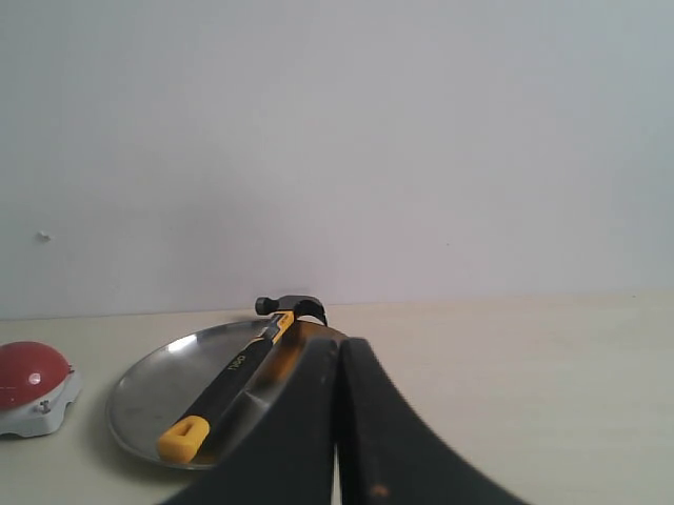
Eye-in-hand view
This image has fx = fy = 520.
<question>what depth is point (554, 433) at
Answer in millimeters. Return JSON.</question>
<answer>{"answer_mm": 451}</answer>
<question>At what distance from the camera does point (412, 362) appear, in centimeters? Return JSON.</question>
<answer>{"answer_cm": 57.3}</answer>
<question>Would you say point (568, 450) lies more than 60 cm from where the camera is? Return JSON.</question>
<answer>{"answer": false}</answer>
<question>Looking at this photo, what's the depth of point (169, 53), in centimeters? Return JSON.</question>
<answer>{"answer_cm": 61.3}</answer>
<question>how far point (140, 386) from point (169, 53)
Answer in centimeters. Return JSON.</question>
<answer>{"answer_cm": 37.8}</answer>
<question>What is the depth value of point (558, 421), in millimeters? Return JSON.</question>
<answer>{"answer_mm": 465}</answer>
